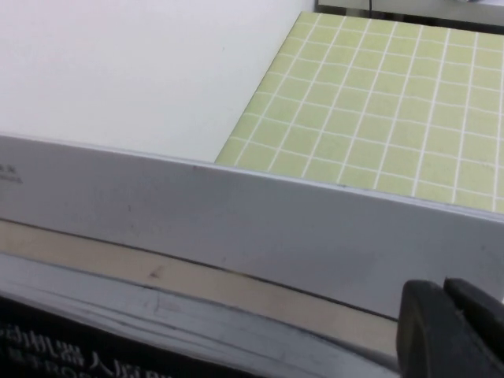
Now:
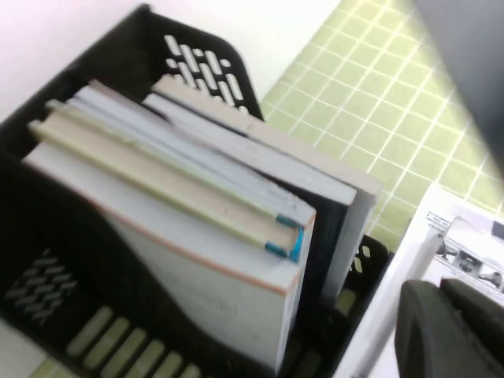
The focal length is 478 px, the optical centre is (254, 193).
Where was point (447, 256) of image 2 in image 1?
out of view
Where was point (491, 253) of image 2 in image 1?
out of view
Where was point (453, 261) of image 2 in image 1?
out of view
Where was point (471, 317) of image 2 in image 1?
on the gripper
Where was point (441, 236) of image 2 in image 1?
out of view
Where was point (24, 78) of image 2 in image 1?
out of view
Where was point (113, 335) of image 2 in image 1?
out of view
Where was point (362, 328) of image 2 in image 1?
out of view
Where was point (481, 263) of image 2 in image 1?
out of view
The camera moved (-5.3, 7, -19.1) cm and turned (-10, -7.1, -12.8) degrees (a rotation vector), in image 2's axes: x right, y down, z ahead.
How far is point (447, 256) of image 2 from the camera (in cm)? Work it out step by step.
In image 1: out of view, so can't triangulate
Depth ≈ 50.3 cm
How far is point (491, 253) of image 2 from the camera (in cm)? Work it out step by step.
In image 1: out of view, so can't triangulate
Depth ≈ 50.7 cm
